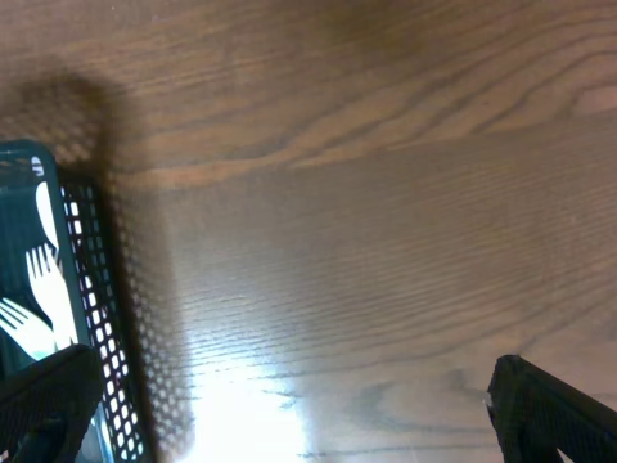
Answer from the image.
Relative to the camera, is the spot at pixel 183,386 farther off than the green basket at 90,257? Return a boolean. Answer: True
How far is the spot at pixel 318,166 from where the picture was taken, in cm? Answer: Its depth is about 32.2cm.
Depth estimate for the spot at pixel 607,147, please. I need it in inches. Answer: Roughly 12.9in from the viewpoint.
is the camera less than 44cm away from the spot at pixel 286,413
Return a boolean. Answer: True
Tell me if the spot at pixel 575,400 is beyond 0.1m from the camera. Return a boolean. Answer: False
